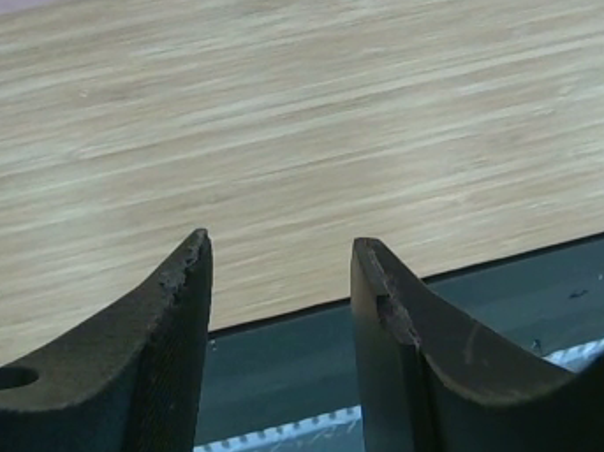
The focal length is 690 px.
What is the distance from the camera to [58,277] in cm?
29.1

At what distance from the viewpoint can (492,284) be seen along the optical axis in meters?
0.369

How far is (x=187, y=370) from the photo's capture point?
10.9cm

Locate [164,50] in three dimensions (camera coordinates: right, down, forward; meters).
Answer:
(-0.044, -0.057, 0.219)

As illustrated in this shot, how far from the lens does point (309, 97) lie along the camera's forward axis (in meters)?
0.248

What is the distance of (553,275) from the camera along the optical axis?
377mm

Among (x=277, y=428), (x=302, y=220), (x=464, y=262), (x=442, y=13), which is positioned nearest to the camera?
(x=442, y=13)

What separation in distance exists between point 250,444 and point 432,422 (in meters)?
0.395

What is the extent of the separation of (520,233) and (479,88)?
0.348 ft

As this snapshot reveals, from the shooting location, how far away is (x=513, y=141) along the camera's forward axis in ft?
0.958

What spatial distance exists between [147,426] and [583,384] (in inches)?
2.03

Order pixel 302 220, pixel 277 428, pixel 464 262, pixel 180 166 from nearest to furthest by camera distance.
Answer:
pixel 180 166, pixel 302 220, pixel 464 262, pixel 277 428

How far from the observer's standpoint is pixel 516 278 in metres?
0.370

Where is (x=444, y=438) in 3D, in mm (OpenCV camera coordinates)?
(13, 19, 63)

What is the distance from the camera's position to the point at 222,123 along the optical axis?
24.8cm

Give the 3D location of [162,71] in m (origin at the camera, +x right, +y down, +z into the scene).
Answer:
(-0.046, -0.051, 0.225)

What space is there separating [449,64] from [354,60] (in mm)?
38

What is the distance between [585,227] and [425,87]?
0.148 metres

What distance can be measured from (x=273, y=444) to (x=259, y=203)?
221mm

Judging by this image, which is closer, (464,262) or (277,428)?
(464,262)

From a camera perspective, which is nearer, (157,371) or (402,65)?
(157,371)

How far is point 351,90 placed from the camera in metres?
0.250

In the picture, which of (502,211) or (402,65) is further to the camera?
(502,211)
